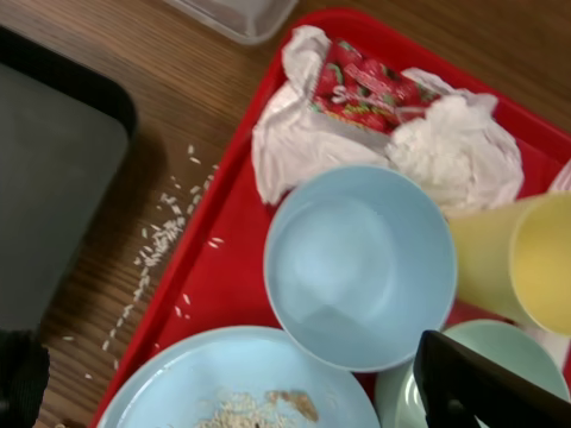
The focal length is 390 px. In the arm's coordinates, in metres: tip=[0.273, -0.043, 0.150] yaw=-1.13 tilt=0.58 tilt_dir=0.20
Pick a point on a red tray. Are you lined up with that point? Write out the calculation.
Red tray: at (211, 274)
Spot straight below the gripper: (191, 291)
Error right in the picture ~ 0.013 m
Error up in the picture ~ 0.011 m
Picture right, in the arm's axes = (cos(yaw), sin(yaw)) = (cos(-1.13), sin(-1.13)) = (0.427, -0.904)
Picture up, in the arm's axes = (-sin(yaw), cos(yaw)) = (0.904, 0.427)
Move = error right * picture right + error up * picture up = 0.013 * (0.427, -0.904) + 0.011 * (0.904, 0.427) = (0.015, -0.007) m
Goal = tip + move = (0.273, -0.043) + (0.015, -0.007) = (0.288, -0.050) m
Distance to move = sqrt(0.015**2 + (-0.007)**2) = 0.017 m
Lined up (within 0.02 m)? 0.017 < 0.02, so yes
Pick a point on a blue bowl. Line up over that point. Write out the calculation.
Blue bowl: at (362, 271)
Spot straight below the gripper: (191, 291)
Error right in the picture ~ 0.118 m
Error up in the picture ~ 0.013 m
Picture right, in the arm's axes = (cos(yaw), sin(yaw)) = (cos(-1.13), sin(-1.13)) = (0.427, -0.904)
Picture up, in the arm's axes = (-sin(yaw), cos(yaw)) = (0.904, 0.427)
Move = error right * picture right + error up * picture up = 0.118 * (0.427, -0.904) + 0.013 * (0.904, 0.427) = (0.062, -0.101) m
Goal = tip + move = (0.273, -0.043) + (0.062, -0.101) = (0.335, -0.144) m
Distance to move = sqrt(0.062**2 + (-0.101)**2) = 0.119 m
Lined up already (within 0.02 m)? 0.119 >= 0.02, so no
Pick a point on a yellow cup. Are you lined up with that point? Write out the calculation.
Yellow cup: at (533, 245)
Spot straight below the gripper: (191, 291)
Error right in the picture ~ 0.221 m
Error up in the picture ~ 0.031 m
Picture right, in the arm's axes = (cos(yaw), sin(yaw)) = (cos(-1.13), sin(-1.13)) = (0.427, -0.904)
Picture up, in the arm's axes = (-sin(yaw), cos(yaw)) = (0.904, 0.427)
Move = error right * picture right + error up * picture up = 0.221 * (0.427, -0.904) + 0.031 * (0.904, 0.427) = (0.122, -0.187) m
Goal = tip + move = (0.273, -0.043) + (0.122, -0.187) = (0.395, -0.230) m
Distance to move = sqrt(0.122**2 + (-0.187)**2) = 0.223 m
Lined up (within 0.02 m)? 0.223 >= 0.02, so no
